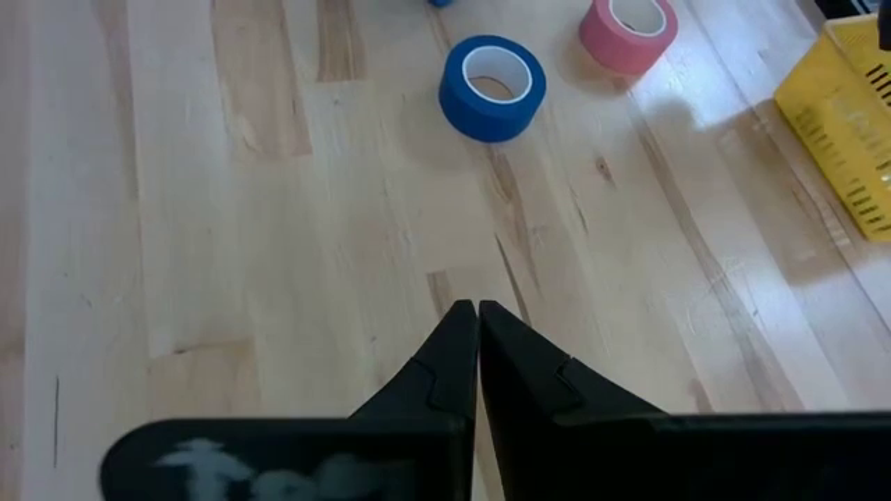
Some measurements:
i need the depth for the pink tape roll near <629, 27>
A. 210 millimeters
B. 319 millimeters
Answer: B
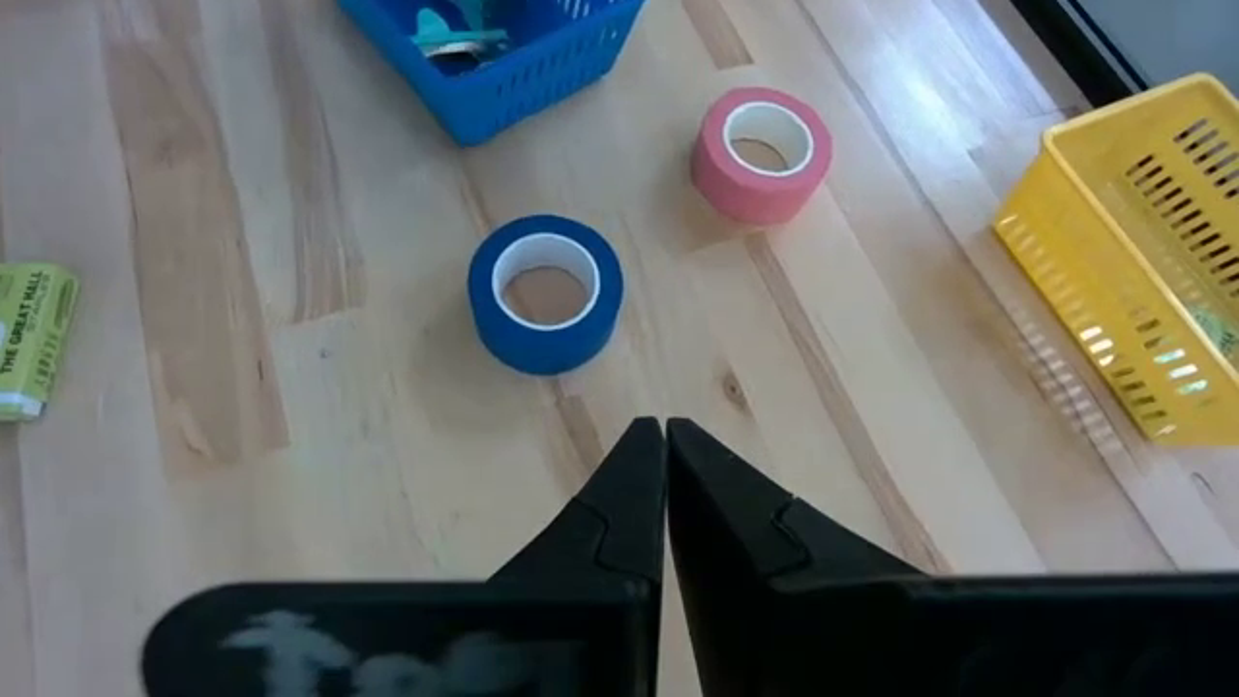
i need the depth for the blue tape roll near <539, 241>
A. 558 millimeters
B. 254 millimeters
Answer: B
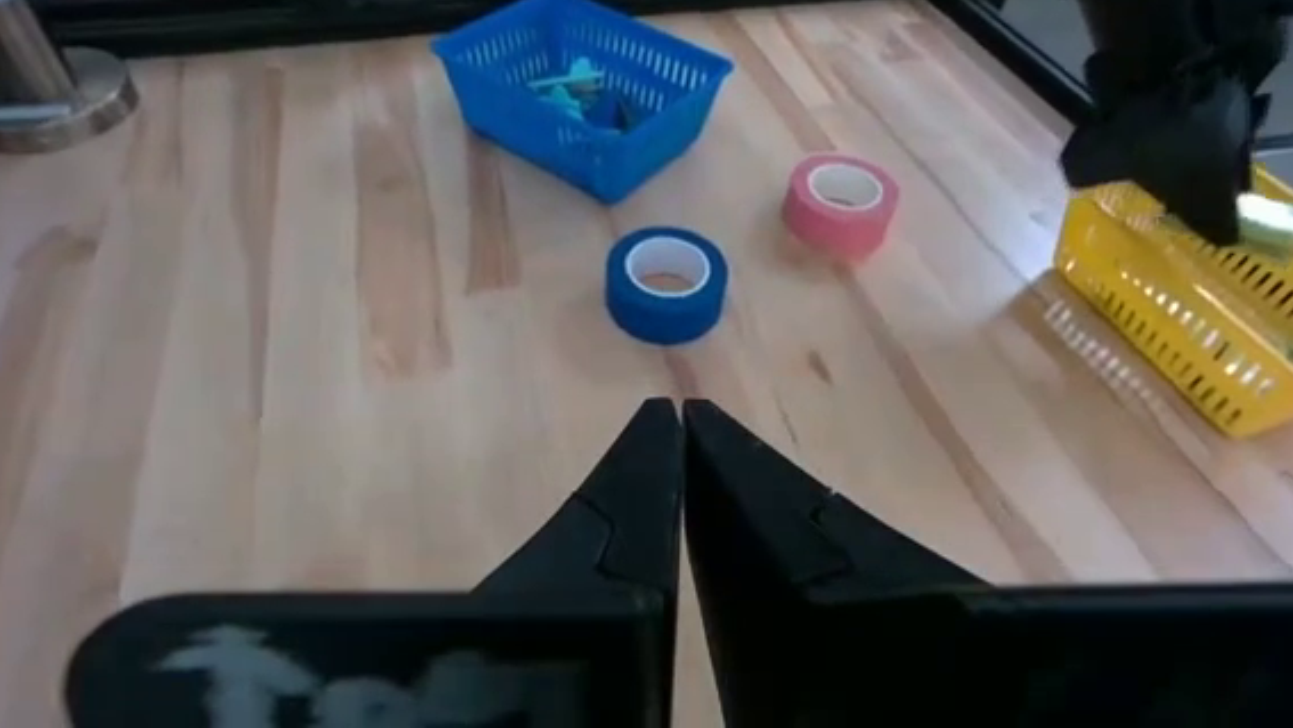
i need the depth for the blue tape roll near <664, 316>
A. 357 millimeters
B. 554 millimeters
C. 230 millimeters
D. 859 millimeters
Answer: A
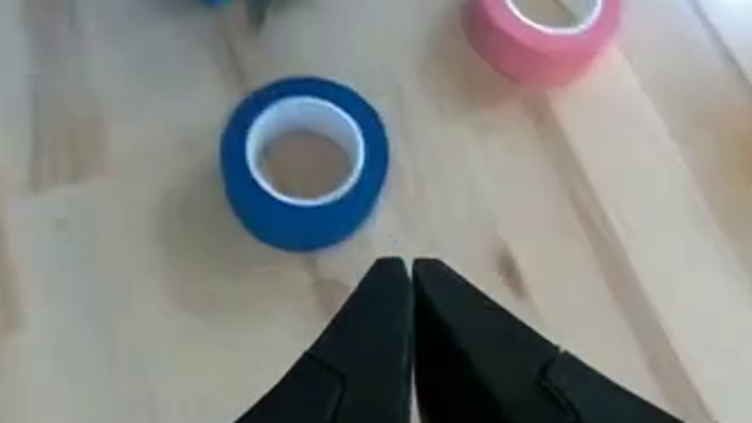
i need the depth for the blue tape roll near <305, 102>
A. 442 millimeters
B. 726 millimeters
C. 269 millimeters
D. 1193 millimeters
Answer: C
